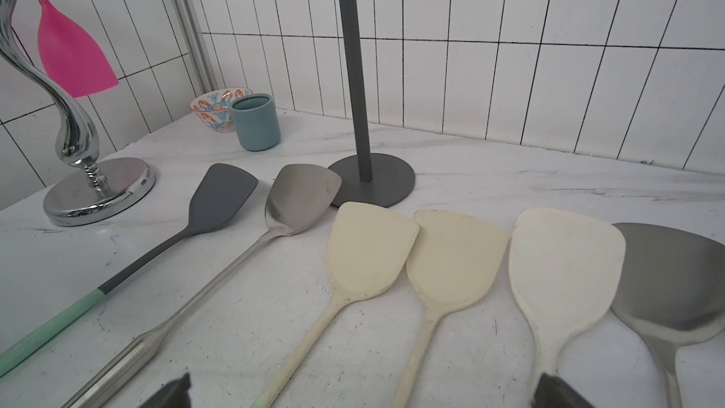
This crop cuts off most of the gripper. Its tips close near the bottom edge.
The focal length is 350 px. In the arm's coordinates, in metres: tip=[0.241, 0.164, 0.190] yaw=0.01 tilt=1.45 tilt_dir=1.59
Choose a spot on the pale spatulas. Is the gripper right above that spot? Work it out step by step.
Pale spatulas: pixel (369, 250)
Spot straight below the gripper: below the picture
Offset right in the picture ≈ -0.005 m
Offset up in the picture ≈ 0.218 m
Picture right, in the arm's axes = (cos(yaw), sin(yaw)) = (cos(0.01), sin(0.01)) = (1.000, 0.010)
Picture up, in the arm's axes = (-sin(yaw), cos(yaw)) = (-0.010, 1.000)
Move = offset right × picture right + offset up × picture up = -0.005 × (1.000, 0.010) + 0.218 × (-0.010, 1.000) = (-0.007, 0.218) m
Target = tip + move = (0.241, 0.164) + (-0.007, 0.218) = (0.234, 0.382) m
Distance to move = √((-0.007)² + 0.218²) = 0.218 m
Lined up (within 0.02 m)? 0.218 ≥ 0.02, so no
